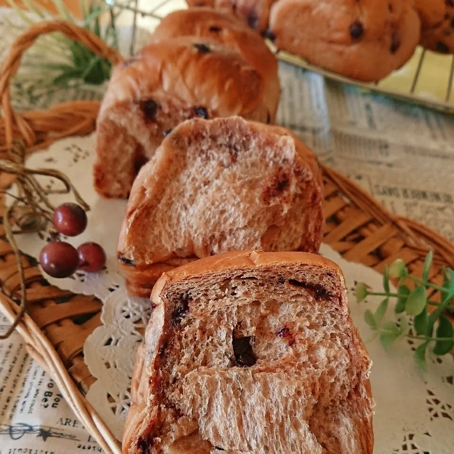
What width must the gripper clear to close on the red berry seen at <59, 259>? Answer: 1.6 cm
Length of the bread slice seen at <220, 197>? Answer: I make the bread slice seen at <220, 197> about 8.8 cm.
The green leaf seen at <427, 265> — how long is it? Answer: 1.3 cm, roughly.
Camera-to-berry cluster range? Answer: Roughly 29.3 cm.
What gripper opening do I need for the berry cluster? Answer: I'd put it at 3.1 cm.
